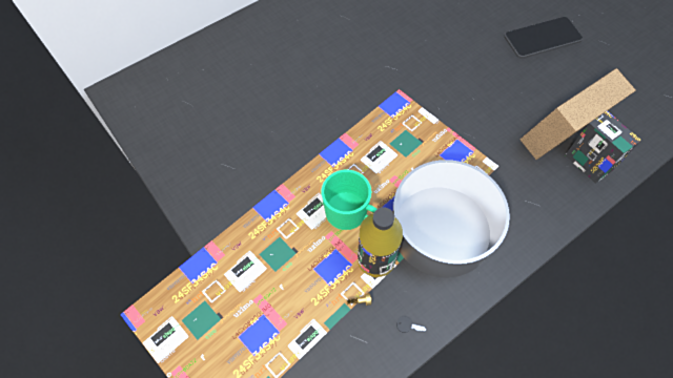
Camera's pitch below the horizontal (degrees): 62°
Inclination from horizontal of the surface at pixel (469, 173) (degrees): 87°
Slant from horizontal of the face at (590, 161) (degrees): 90°
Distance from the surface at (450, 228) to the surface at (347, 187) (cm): 19 centimetres
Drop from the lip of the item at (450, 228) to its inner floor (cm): 8 centimetres
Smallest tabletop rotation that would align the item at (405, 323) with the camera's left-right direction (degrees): 5°
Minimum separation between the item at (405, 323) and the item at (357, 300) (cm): 5 centimetres
